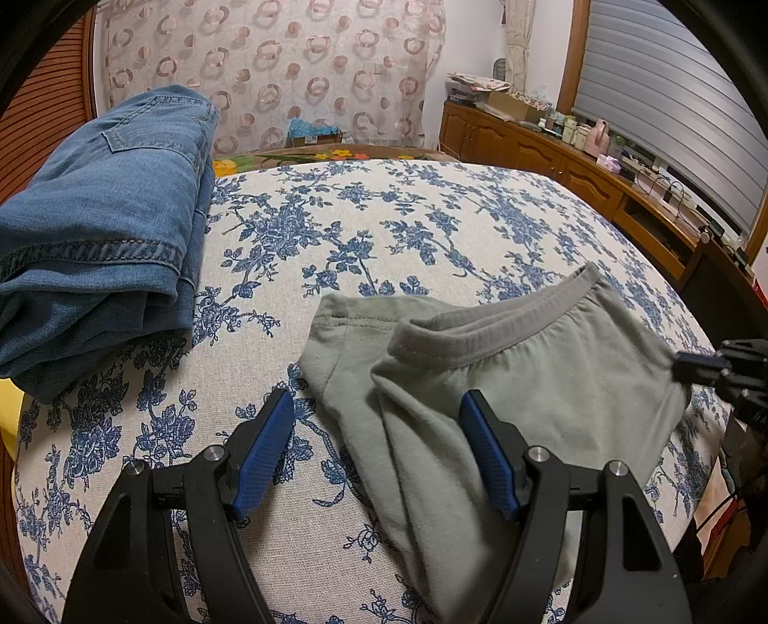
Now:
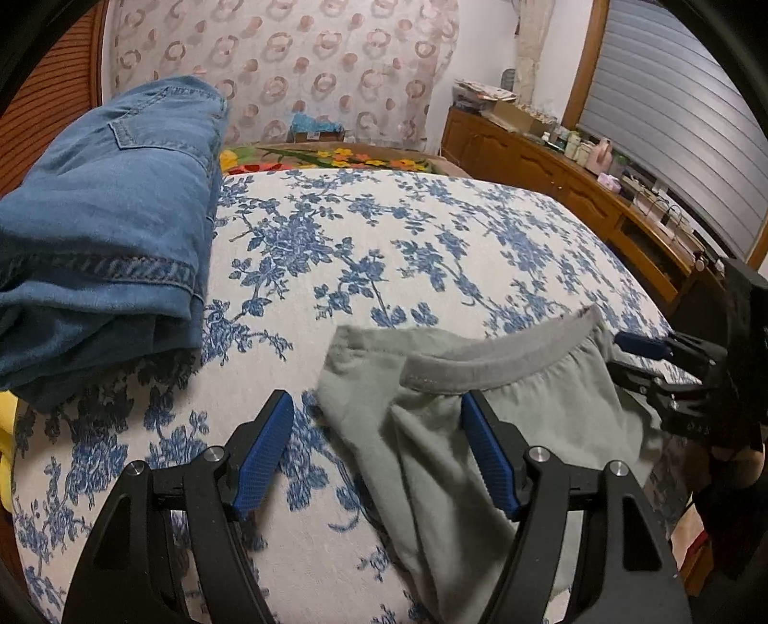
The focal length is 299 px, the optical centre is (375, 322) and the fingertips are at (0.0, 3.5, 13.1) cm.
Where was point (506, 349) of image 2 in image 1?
[498, 314]
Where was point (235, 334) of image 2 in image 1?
[225, 316]
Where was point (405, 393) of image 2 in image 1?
[392, 362]
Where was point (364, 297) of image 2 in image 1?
[351, 274]
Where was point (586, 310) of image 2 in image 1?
[582, 270]
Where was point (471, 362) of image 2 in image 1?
[463, 331]
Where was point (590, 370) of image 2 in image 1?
[591, 327]
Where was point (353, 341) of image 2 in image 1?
[337, 310]
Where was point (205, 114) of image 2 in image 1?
[192, 117]
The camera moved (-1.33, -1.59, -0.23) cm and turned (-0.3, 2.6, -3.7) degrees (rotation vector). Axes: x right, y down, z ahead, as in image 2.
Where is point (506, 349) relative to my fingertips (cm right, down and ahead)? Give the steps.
Match in image 1: (498, 314)
Lens distortion: too large to triangulate
Depth ≈ 15.2 cm
Right of the camera ≈ 7.2 cm
Down from the camera ≈ 1.5 cm
From the fingertips = (right, down, depth) − fingertips = (7.2, 1.5, 15.2) − (0.0, 3.5, 13.1) = (7.2, -2.0, 2.1) cm
Between the fingers? no
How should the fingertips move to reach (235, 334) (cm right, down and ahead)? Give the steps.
Match in image 1: (225, 316)
Lens distortion: too large to triangulate
Depth ≈ 14.6 cm
Right of the camera ≈ -7.4 cm
Down from the camera ≈ 0.6 cm
From the fingertips = (right, down, depth) − fingertips = (-7.4, 0.6, 14.6) − (0.0, 3.5, 13.1) = (-7.4, -2.9, 1.5) cm
Between the fingers? no
